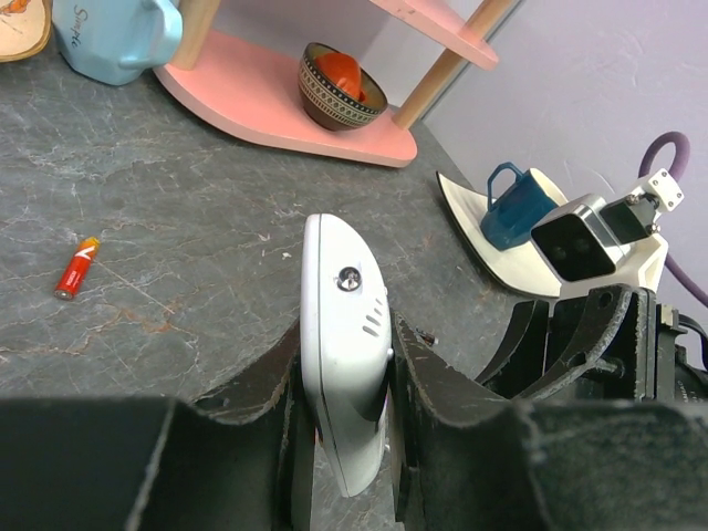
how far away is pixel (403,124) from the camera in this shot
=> 67.6cm
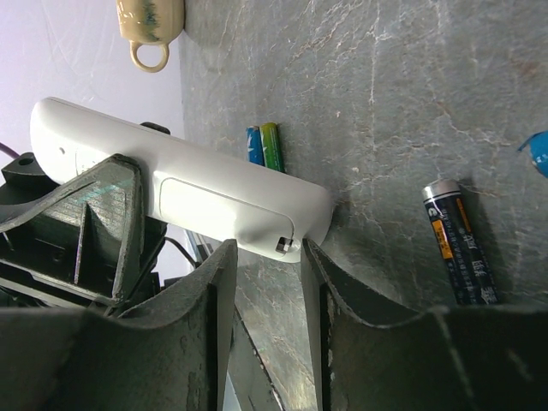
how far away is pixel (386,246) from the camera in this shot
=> 12.3cm
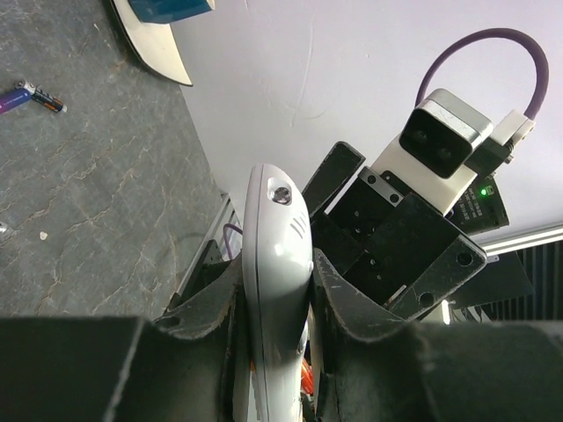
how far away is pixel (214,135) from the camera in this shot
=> 72.4cm
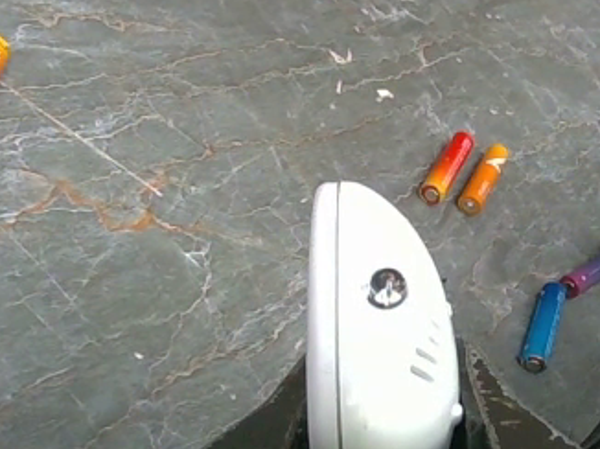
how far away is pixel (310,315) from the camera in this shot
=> 9.2cm
